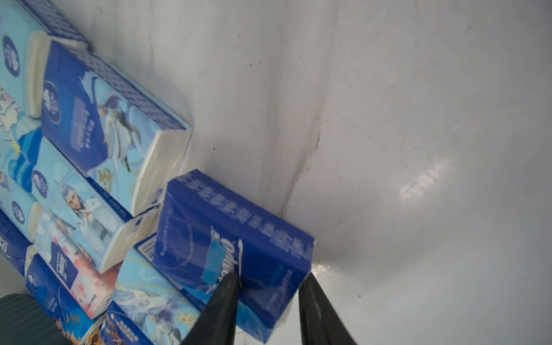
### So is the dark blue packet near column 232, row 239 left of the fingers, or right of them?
left

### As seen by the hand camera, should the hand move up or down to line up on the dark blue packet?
up

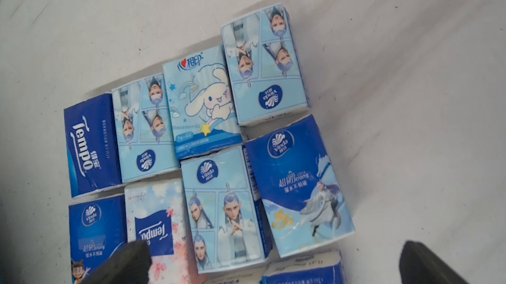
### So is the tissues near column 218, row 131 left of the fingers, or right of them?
left

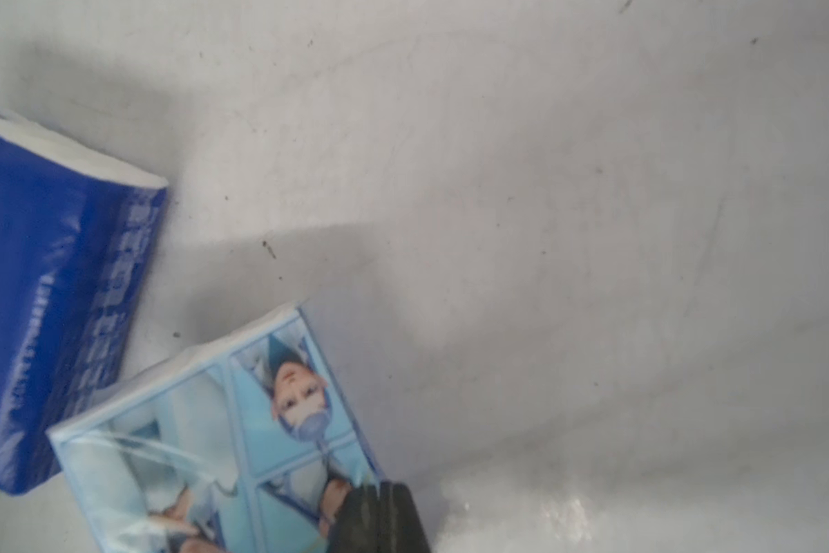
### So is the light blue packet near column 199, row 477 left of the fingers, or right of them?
left

